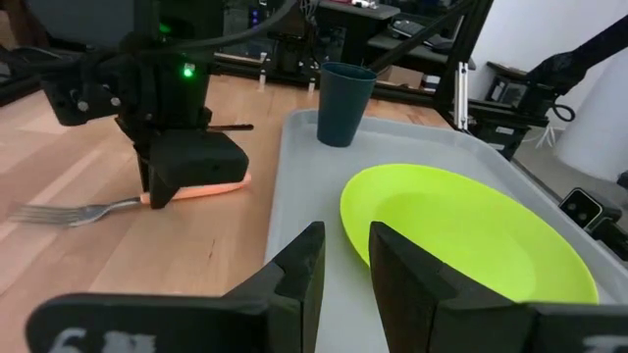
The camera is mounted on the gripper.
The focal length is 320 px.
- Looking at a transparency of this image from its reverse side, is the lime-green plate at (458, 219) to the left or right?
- Left
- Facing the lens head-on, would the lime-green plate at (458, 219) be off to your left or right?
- Left
